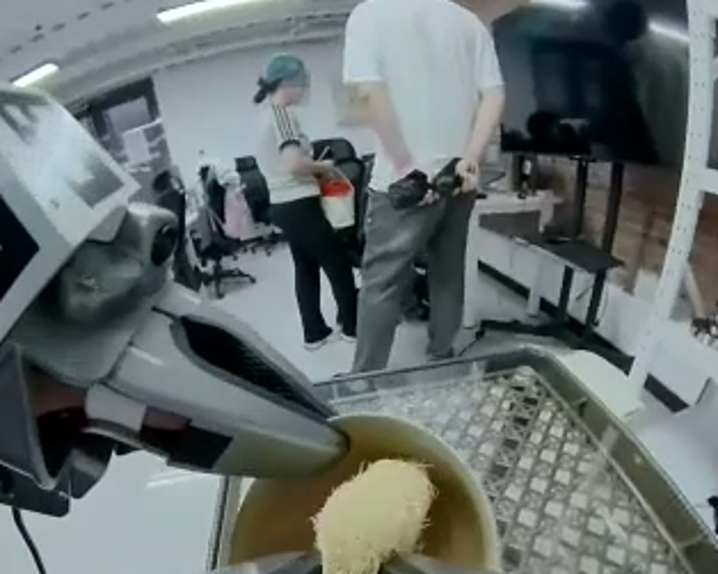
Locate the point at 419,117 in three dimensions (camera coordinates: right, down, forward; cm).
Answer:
(18.8, -54.1, 109.4)

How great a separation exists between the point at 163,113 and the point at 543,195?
4.29 m

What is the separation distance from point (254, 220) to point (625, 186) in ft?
9.00

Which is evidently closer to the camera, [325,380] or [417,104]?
[325,380]

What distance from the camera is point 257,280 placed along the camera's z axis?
3.19 metres

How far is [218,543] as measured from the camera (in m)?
0.32

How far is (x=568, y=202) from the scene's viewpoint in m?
1.76

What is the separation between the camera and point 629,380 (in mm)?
869

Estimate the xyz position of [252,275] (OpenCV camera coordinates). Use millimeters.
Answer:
(-1011, -130, 3290)

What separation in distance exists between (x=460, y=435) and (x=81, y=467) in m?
0.48

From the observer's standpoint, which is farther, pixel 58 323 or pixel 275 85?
pixel 275 85

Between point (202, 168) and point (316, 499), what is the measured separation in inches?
117.99

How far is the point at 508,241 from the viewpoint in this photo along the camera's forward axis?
232.3cm

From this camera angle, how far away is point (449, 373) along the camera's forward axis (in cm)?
60.9

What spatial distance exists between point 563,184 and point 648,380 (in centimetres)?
110.5

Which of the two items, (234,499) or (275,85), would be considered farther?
(275,85)

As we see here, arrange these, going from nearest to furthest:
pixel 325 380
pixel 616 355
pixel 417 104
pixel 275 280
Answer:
pixel 325 380
pixel 417 104
pixel 616 355
pixel 275 280

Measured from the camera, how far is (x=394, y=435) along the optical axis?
0.14 metres

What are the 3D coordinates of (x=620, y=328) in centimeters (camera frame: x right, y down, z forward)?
(131.9, 14.3, 152.0)

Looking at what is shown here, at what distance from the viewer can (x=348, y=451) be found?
14.4 centimetres

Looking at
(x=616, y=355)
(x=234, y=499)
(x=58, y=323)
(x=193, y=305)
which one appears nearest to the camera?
(x=58, y=323)

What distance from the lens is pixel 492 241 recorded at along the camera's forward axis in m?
2.52

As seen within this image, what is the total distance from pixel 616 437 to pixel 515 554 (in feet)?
0.84
